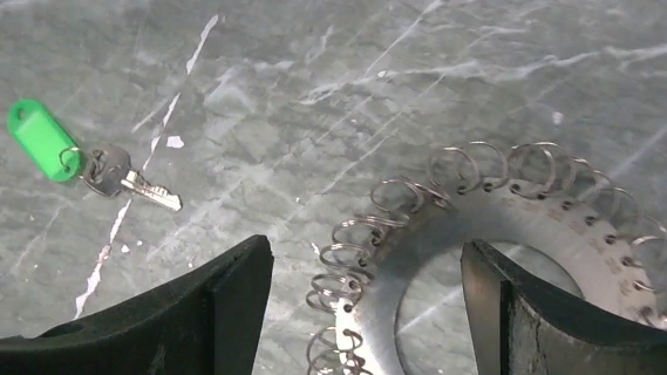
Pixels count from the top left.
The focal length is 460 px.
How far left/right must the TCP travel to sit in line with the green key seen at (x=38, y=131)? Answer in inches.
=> 6.7 inches to the left to line up with the green key seen at (x=38, y=131).
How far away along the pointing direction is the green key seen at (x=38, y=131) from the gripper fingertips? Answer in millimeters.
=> It's 85 millimeters.
